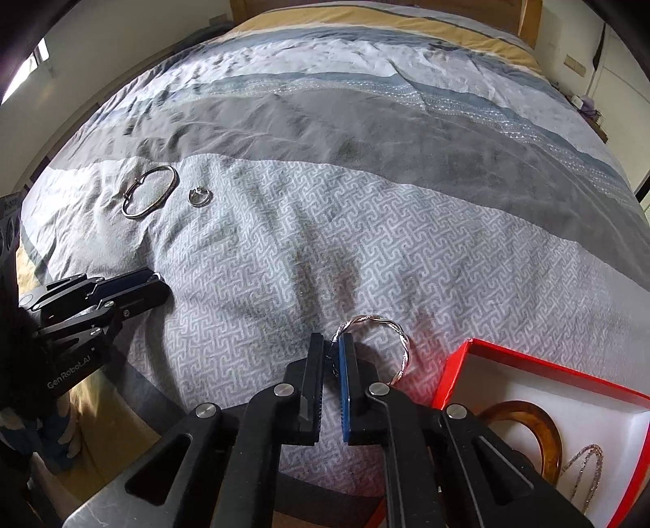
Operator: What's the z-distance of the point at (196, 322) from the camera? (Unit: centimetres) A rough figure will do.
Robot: 12 centimetres
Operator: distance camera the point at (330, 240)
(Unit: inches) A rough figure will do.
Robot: 5 inches
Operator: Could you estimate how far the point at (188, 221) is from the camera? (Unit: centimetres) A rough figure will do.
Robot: 16 centimetres
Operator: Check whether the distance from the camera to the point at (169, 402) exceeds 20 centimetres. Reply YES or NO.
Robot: NO
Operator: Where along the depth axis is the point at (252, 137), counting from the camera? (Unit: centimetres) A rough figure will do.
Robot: 19 centimetres
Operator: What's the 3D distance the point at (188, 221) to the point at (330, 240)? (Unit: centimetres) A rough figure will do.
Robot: 11 centimetres
